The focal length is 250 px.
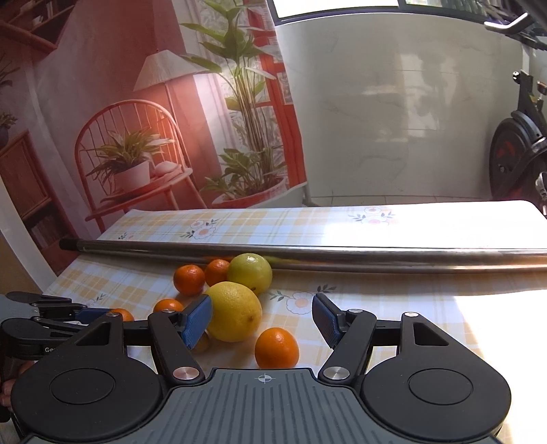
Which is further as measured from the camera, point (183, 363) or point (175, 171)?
point (175, 171)

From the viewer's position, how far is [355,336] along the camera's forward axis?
0.077 metres

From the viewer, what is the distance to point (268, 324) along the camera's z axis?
0.237 meters

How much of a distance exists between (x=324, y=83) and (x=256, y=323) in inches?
46.86

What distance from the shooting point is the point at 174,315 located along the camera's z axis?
100 mm

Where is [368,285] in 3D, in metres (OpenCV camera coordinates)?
(0.108, 0.047, 0.242)

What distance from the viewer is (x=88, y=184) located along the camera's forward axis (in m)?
0.765

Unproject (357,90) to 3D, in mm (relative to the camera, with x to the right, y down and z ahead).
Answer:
(445, -702, 1001)

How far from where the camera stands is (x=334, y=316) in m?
0.101

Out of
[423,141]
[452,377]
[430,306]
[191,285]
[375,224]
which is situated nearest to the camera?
[452,377]

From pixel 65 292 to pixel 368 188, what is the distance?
1.373 m

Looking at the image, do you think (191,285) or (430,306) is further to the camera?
(191,285)

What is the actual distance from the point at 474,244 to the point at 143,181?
0.963 metres

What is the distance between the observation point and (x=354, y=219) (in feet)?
1.141

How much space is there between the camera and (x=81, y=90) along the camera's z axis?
23.59 inches

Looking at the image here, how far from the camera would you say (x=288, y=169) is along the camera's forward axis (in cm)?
110.1

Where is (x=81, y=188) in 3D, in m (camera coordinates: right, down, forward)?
(-0.670, -0.185, 0.756)

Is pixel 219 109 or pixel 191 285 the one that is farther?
pixel 219 109

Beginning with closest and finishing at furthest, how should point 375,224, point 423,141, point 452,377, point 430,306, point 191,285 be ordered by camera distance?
point 452,377 < point 430,306 < point 191,285 < point 375,224 < point 423,141

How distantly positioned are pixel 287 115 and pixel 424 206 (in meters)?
0.816

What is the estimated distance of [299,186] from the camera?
117.4 cm

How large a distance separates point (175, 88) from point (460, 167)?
137.9 cm

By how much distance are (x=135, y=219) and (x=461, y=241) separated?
636 millimetres
